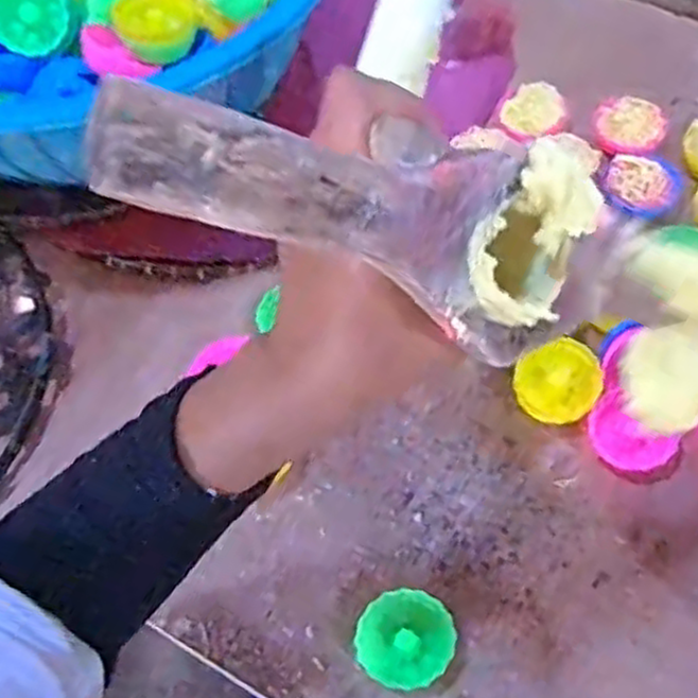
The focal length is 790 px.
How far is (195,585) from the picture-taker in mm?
532

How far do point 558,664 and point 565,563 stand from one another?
2.67 inches

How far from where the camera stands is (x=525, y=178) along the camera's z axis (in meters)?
0.254

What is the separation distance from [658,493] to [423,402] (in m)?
0.182

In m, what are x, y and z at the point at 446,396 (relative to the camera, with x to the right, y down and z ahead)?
(0.074, 0.036, 0.598)

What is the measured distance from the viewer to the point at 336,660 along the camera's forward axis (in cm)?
49.7

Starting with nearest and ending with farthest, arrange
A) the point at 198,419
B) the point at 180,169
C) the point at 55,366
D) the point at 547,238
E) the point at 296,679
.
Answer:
the point at 180,169
the point at 547,238
the point at 198,419
the point at 296,679
the point at 55,366

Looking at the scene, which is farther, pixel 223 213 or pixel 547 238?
pixel 547 238

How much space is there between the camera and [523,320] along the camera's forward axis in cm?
26.6

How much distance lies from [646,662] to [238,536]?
28.5 cm

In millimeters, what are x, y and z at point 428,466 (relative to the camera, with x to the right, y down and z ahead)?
(58, 86, 568)

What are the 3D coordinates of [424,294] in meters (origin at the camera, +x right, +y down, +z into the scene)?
(0.023, -0.016, 0.244)

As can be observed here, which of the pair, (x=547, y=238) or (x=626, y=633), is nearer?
(x=547, y=238)

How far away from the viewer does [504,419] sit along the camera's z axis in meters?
0.579

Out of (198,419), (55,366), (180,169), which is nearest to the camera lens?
(180,169)

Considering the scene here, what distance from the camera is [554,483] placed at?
21.75 inches

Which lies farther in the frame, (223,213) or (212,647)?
(212,647)

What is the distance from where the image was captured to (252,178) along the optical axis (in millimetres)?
198

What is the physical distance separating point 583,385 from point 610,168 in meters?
0.204

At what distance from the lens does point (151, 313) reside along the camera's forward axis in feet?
2.209

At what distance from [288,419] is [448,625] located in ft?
0.784

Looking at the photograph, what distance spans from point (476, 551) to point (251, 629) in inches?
6.31

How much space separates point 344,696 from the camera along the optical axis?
0.484m
